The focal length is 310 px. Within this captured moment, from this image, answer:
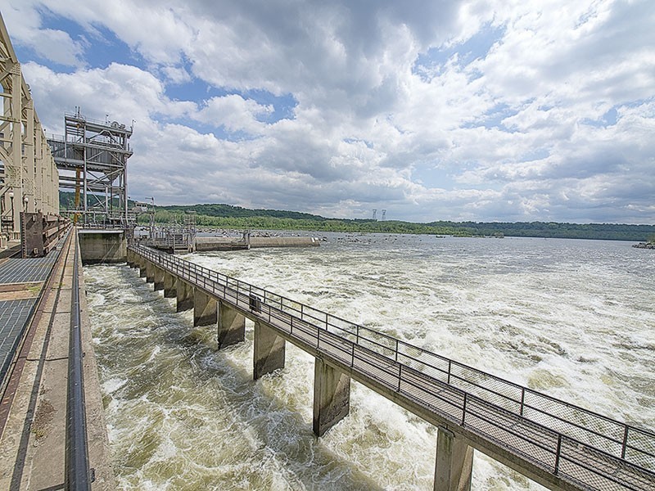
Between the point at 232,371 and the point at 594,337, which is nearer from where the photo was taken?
the point at 232,371

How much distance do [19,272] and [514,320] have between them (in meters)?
27.7

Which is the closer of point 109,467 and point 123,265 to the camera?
point 109,467

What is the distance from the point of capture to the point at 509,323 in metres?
21.3

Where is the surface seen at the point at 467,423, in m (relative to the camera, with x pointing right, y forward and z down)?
(3.10, 6.85, 3.93)

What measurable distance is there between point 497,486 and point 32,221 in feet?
75.4

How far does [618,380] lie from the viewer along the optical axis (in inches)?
562

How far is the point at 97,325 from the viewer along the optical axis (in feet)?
59.2

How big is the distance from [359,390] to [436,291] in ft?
66.0

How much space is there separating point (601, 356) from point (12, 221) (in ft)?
137

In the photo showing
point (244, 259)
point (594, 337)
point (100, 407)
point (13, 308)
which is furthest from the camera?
point (244, 259)

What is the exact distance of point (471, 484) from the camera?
8.03 meters

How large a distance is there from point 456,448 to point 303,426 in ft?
16.9

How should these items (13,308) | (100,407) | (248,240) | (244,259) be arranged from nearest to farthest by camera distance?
(100,407) < (13,308) < (244,259) < (248,240)

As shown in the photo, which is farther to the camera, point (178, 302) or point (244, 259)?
point (244, 259)

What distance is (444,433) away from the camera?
7027 millimetres

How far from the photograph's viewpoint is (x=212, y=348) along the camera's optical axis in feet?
52.0

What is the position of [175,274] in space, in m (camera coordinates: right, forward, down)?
(-10.75, 21.94, 2.06)

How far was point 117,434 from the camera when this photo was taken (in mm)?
9469

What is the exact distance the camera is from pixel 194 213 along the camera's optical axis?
2025 inches

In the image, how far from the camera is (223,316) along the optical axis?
52.1 feet

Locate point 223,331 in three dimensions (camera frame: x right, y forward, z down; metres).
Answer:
(-5.30, 15.75, 4.39)

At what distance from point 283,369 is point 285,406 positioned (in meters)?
2.48
